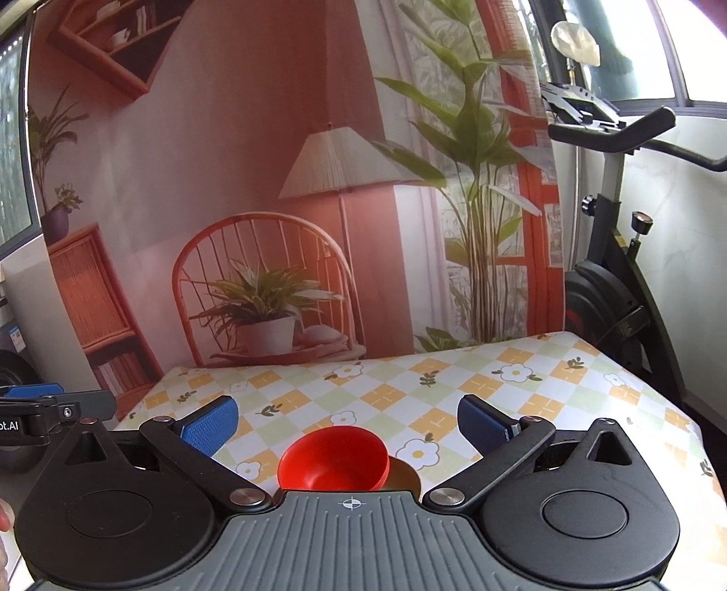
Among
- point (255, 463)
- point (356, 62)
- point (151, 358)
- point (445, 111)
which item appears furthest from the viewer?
point (151, 358)

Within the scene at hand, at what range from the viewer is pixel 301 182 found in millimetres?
620

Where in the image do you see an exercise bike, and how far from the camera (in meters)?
(609,291), 0.627 meters

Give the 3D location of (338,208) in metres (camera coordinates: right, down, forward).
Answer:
(-0.021, -0.213, 0.648)

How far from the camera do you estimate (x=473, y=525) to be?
48mm

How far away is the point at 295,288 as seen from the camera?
28.55 inches

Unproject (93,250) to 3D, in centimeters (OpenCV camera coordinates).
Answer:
(-60.1, -15.6, 62.2)

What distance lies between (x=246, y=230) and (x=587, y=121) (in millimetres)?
774

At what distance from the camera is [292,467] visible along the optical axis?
1.140 ft

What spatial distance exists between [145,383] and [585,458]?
973 mm

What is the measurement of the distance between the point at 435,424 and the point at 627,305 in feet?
1.791

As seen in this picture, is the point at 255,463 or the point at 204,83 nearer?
the point at 255,463

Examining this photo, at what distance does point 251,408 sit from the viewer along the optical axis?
0.570 metres

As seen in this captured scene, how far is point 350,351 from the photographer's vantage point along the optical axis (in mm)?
790

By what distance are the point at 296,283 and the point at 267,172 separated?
0.797 ft

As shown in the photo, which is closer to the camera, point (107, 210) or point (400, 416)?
point (400, 416)

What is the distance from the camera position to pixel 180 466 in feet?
0.213

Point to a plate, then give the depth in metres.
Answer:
[405,475], 0.336 metres

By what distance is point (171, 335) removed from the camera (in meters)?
0.751
